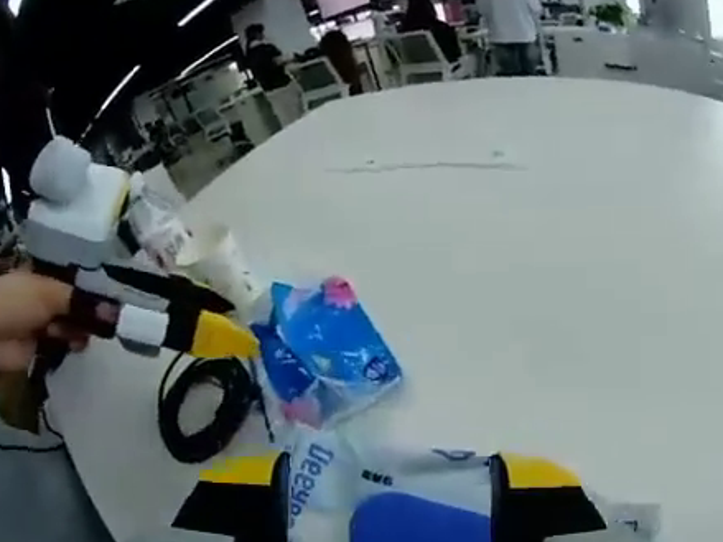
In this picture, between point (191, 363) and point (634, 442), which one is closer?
point (634, 442)

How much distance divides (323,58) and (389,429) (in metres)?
2.873

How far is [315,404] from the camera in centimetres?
20.6

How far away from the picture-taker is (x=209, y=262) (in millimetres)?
306

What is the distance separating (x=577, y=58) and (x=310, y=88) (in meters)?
2.251

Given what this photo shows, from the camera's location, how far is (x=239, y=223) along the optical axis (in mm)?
543

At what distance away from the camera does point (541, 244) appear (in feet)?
0.925

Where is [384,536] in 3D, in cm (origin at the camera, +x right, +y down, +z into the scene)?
(1.0, 13.9, 14.3)

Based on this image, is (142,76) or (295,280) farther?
(142,76)

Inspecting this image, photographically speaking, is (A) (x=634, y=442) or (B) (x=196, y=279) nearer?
(A) (x=634, y=442)

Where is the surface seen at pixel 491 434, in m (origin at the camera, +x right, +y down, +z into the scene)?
(0.076, 0.095, 0.178)

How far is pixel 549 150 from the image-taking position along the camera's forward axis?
0.412 meters

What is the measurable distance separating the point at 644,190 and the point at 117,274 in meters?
0.515

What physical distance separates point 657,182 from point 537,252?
0.221m

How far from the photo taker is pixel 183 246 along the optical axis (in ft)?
1.126

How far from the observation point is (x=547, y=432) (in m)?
0.164

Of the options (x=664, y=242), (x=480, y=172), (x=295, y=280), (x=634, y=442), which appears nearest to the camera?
(x=634, y=442)

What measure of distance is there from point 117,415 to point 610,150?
0.710 metres

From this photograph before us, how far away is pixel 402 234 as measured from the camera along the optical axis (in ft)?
1.182

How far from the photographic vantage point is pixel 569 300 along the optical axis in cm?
22.8

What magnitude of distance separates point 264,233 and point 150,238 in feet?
0.585

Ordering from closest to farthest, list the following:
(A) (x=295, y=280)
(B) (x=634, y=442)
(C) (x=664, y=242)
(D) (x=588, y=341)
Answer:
(B) (x=634, y=442), (D) (x=588, y=341), (C) (x=664, y=242), (A) (x=295, y=280)

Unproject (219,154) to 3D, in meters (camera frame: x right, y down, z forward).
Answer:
(-2.066, -1.728, 4.573)
